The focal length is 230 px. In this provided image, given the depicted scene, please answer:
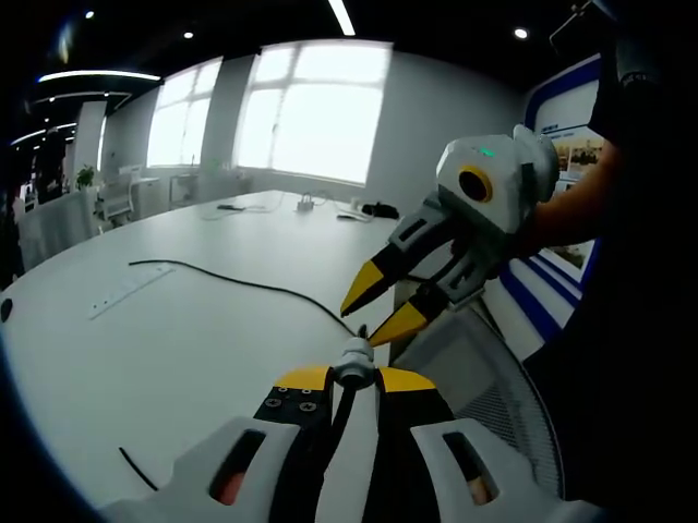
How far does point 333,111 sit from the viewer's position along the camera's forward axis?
7.030ft

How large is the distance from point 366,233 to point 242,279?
755 millimetres

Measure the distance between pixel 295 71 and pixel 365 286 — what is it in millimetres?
3086

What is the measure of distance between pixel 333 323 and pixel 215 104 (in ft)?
11.884

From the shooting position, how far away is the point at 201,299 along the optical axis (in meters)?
0.421

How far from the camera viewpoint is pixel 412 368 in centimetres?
33.3

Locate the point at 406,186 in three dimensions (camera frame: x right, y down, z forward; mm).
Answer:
(543, -779, 2226)

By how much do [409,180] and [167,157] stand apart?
4006 mm

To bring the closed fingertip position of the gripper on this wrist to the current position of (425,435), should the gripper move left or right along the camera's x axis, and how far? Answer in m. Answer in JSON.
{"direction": "right", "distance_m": 0.018}

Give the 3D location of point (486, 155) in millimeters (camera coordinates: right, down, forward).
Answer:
(83, -67, 114)

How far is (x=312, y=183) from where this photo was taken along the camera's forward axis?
8.021 ft

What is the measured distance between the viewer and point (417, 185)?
2.195 metres

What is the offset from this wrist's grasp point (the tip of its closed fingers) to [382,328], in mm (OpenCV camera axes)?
(18, -10, 51)

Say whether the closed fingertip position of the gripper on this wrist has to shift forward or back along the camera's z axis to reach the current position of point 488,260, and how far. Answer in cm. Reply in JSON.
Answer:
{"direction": "forward", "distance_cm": 3.8}

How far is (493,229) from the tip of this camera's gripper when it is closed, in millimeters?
133

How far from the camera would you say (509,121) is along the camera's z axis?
5.472 feet

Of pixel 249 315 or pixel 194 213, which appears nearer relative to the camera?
pixel 249 315

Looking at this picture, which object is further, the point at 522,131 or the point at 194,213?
the point at 194,213

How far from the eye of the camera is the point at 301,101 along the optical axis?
2.164 metres

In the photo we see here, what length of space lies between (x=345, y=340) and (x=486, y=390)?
0.271 m

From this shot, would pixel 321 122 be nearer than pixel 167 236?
No

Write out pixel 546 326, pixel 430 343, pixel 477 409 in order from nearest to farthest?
pixel 477 409
pixel 430 343
pixel 546 326

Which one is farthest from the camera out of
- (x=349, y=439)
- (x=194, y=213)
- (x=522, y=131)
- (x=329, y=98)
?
(x=329, y=98)

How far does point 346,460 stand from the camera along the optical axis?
0.656ft

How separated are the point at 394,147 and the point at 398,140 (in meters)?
0.095

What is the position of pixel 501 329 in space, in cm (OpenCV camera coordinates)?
(134.0, 60.3, 171.5)

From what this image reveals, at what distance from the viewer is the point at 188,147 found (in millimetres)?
2618
